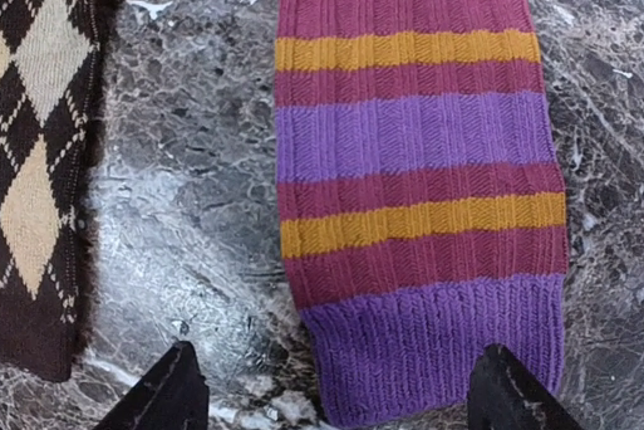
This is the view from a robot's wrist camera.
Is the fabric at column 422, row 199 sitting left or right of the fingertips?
right
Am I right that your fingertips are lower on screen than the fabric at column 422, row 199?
yes
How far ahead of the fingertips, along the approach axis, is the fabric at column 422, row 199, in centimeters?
5.2 cm
